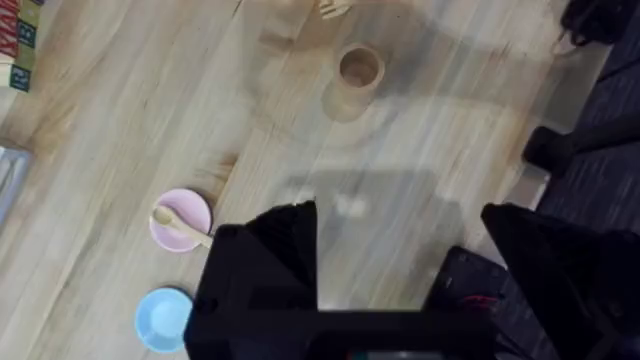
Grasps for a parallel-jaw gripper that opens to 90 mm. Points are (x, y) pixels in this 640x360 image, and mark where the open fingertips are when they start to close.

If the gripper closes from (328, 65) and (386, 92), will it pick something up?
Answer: Yes

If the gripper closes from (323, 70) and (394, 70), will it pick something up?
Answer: Yes

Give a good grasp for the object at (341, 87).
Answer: [[326, 74], [390, 81]]

